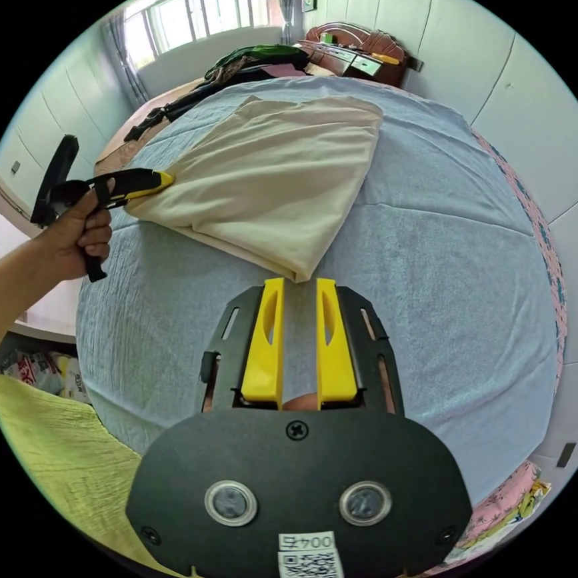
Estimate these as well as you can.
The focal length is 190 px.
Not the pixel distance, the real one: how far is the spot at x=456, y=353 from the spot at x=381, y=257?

roughly 14.9 cm

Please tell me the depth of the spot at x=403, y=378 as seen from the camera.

roughly 15.3 cm

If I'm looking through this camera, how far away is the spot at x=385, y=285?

roughly 18.0 cm

